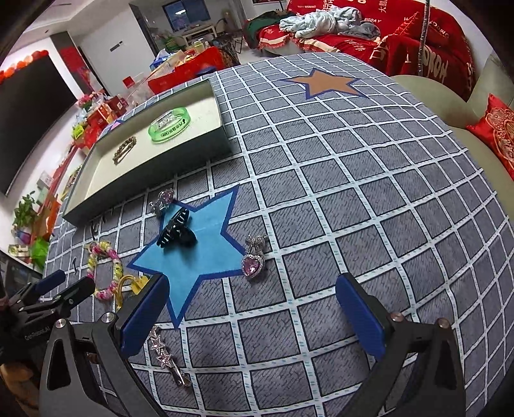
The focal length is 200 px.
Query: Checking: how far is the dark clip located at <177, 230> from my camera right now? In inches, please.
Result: 6.3 in
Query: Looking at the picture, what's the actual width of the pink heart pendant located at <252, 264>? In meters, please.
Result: 0.015 m
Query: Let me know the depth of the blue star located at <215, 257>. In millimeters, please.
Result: 157 mm
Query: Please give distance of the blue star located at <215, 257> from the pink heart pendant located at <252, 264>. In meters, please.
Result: 0.036 m
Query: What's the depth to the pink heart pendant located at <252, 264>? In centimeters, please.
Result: 13.9 cm
